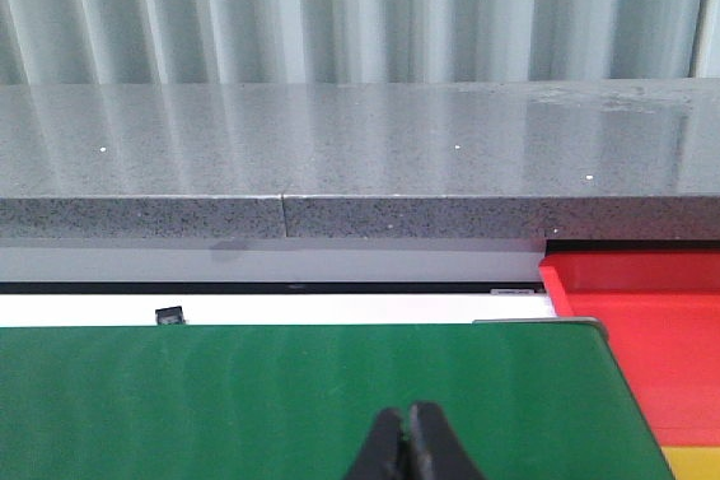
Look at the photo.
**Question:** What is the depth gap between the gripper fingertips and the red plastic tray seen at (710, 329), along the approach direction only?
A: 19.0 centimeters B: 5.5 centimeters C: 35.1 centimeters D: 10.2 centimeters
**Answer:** C

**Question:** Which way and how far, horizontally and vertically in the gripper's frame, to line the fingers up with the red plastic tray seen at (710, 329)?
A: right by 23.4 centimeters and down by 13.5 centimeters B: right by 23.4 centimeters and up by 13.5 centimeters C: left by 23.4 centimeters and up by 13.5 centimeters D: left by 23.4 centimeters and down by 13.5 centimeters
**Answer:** A

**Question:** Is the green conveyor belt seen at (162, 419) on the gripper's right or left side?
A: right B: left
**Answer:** B

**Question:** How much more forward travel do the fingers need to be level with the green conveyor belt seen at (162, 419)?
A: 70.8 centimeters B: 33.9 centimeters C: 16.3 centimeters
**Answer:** C

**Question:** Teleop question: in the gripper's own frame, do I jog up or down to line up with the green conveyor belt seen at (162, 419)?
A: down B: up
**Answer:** A

